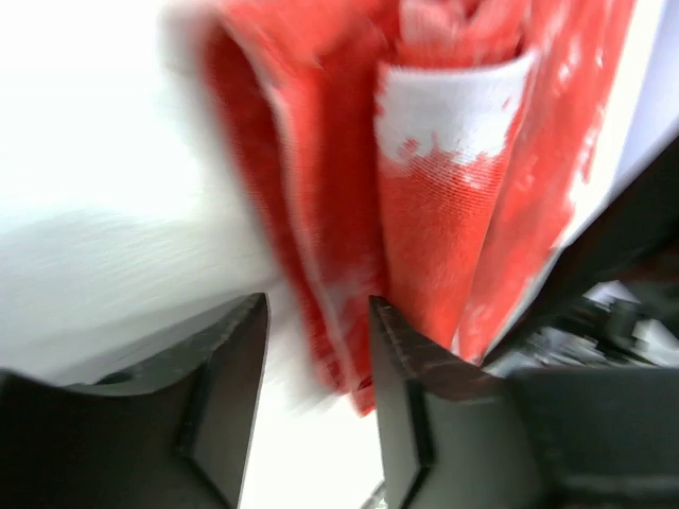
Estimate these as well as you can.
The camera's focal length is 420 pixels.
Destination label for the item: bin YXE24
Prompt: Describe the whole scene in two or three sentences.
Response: Red fabric with white areas lies bunched on a pale surface, with two dark gripper jaws reaching toward it from the bottom of the view. One narrow part of the fabric rises just beyond the right jaw. A dark object and a blurry, cluttered background are visible at the right.

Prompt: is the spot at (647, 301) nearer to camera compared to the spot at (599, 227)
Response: no

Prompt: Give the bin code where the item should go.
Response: Bin YXE24

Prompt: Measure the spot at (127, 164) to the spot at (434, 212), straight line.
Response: 8.1 cm

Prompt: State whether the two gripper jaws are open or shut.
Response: The jaws are open, with a gap between them.

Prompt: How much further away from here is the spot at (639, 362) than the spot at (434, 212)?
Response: 42.3 cm

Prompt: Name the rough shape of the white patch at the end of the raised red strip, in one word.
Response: Rectangular

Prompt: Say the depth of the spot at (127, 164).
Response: 10.5 cm

